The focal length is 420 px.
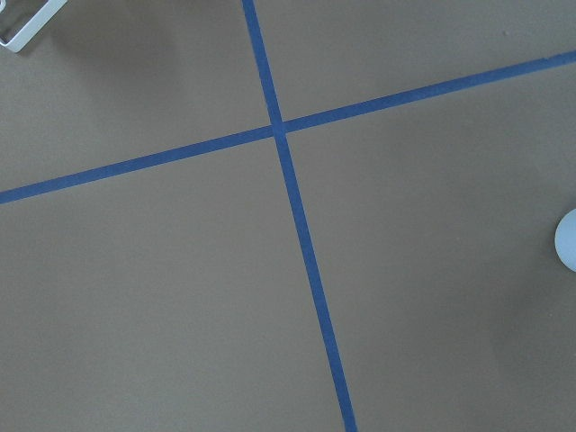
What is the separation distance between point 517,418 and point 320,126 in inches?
11.67

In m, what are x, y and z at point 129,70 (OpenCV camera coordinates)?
(-0.135, -0.126, 0.356)

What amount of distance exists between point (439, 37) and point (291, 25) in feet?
0.412

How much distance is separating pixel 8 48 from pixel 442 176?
14.98 inches

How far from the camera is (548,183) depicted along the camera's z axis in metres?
0.350

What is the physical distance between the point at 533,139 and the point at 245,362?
306 mm

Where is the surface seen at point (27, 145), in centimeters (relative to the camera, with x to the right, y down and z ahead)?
(-22.3, -6.3, 35.7)

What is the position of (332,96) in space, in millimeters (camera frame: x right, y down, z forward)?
(37, -103, 353)

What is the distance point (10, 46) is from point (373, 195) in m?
0.329

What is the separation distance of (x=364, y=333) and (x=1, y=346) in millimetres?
310

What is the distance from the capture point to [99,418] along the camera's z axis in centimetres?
35.5

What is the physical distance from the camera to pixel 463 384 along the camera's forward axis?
351 millimetres

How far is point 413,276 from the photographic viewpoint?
13.85 inches

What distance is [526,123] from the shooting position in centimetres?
35.1

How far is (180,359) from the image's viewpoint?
35.4 centimetres

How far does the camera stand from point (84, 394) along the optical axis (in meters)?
0.355

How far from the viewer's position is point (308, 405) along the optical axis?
35.3 centimetres

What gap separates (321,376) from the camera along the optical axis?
0.353m
